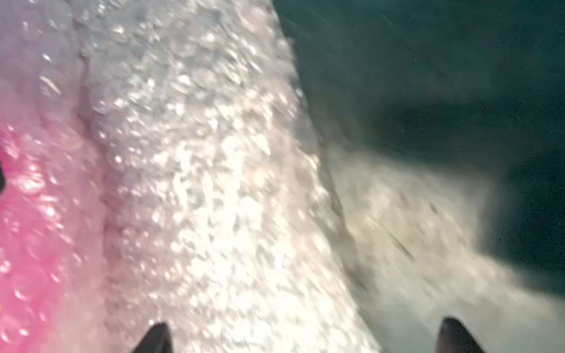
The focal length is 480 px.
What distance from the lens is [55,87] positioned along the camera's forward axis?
0.153m

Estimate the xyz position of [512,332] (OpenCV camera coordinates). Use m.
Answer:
(0.053, 0.032, 0.116)

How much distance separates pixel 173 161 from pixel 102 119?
0.030 meters

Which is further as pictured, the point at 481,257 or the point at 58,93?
the point at 58,93

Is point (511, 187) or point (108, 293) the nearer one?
point (511, 187)

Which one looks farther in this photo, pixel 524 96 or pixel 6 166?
pixel 6 166

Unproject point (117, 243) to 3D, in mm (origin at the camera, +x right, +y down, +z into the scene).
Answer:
(-59, 21, 179)

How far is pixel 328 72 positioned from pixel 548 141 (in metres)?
0.050

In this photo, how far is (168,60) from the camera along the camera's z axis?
0.137 m

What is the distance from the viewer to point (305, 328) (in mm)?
147

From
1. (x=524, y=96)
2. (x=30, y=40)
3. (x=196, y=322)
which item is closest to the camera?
(x=524, y=96)

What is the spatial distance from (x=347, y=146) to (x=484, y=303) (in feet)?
0.152

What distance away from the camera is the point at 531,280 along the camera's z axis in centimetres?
10.9

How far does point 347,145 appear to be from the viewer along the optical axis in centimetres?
12.1

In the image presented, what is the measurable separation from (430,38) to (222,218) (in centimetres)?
8.0

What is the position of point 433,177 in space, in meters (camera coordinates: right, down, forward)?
(0.035, 0.000, 0.112)

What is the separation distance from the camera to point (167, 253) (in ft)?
0.548

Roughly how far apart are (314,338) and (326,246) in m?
0.028

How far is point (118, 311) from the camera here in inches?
7.44

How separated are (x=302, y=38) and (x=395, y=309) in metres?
0.070

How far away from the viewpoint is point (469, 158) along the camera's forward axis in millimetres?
107

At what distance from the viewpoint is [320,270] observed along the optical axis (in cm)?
13.8

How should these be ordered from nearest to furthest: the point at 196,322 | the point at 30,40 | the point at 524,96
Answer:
1. the point at 524,96
2. the point at 30,40
3. the point at 196,322
